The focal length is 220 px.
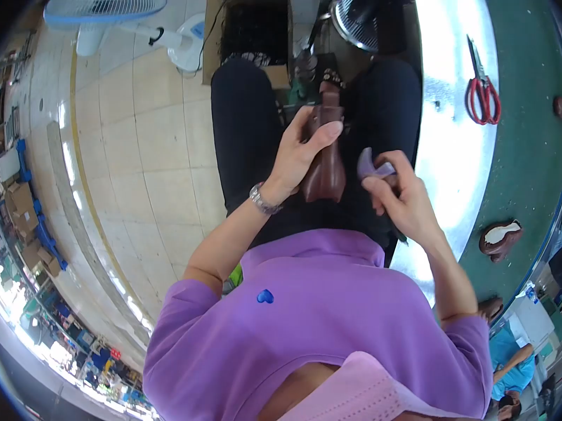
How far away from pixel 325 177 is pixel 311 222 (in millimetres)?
191

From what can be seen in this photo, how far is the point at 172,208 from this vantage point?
4.469ft

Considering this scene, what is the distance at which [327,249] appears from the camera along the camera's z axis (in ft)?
1.11

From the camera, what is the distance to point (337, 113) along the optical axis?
0.794ft

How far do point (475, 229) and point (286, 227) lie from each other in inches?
20.48

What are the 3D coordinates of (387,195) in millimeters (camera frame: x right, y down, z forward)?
(133, -19, 248)

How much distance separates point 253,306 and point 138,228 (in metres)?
1.71

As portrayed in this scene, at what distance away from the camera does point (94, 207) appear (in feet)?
4.65

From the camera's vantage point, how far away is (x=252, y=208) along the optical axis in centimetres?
32.5

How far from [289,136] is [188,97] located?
101.1cm

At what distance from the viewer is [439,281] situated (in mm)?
250

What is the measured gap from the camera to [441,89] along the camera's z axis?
26.9 cm

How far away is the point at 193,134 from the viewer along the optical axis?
109.3cm

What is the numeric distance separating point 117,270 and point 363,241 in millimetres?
2457

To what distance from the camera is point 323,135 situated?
0.24 metres

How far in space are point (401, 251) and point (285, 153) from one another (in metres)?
0.36

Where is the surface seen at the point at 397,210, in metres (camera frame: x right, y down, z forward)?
(0.142, -0.001, 0.236)

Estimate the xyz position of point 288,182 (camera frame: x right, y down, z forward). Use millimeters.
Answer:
(10, -37, 283)
